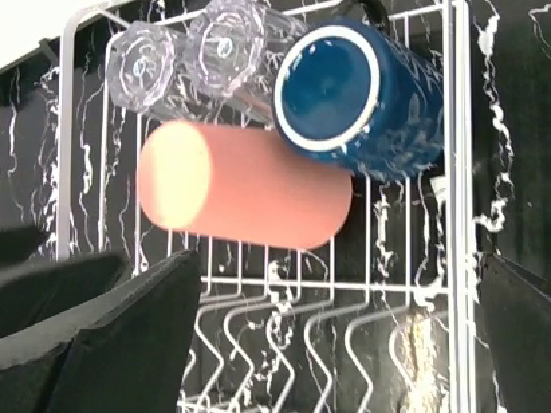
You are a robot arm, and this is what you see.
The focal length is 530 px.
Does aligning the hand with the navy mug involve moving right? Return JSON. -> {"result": true}
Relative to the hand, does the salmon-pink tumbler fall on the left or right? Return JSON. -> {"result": "left"}
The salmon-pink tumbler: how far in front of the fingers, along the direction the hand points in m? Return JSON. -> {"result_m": 0.108}
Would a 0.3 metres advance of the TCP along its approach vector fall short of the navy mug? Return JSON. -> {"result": false}
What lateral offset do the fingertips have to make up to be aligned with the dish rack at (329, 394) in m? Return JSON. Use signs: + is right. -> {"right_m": -0.008}
